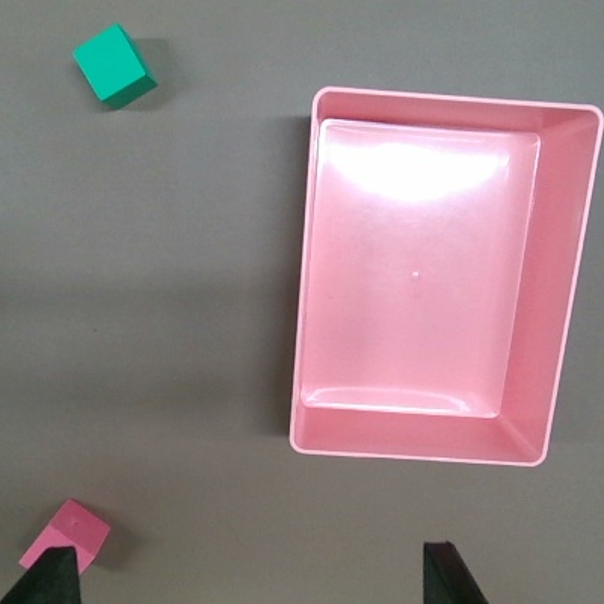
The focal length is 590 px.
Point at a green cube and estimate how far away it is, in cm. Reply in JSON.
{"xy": [117, 73], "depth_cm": 51.4}
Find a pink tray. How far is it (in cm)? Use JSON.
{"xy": [449, 201], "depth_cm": 58.6}
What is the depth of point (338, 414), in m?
0.629
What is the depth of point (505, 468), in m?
0.655
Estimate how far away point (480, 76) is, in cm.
55.8
